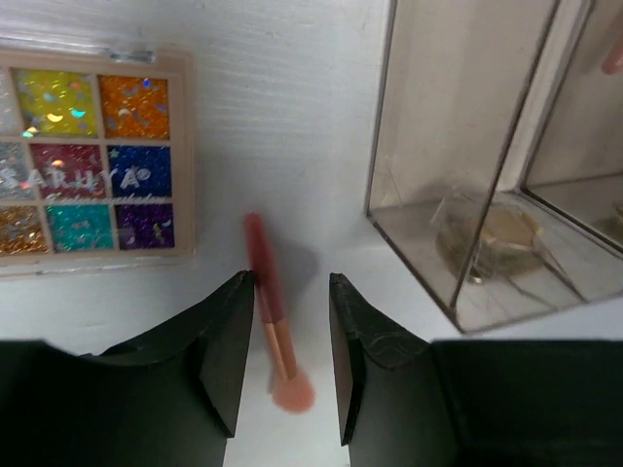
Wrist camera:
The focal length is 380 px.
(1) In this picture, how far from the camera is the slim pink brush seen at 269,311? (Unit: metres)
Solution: Looks like 0.164 metres.
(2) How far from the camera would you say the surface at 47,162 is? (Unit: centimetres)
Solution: Depth: 10.8 centimetres.
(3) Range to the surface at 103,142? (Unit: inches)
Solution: Maybe 4.3 inches.
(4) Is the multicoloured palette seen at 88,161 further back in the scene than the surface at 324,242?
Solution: no
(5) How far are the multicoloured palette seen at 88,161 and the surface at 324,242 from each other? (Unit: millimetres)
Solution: Straight line: 90 millimetres.
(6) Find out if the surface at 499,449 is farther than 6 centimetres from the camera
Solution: no
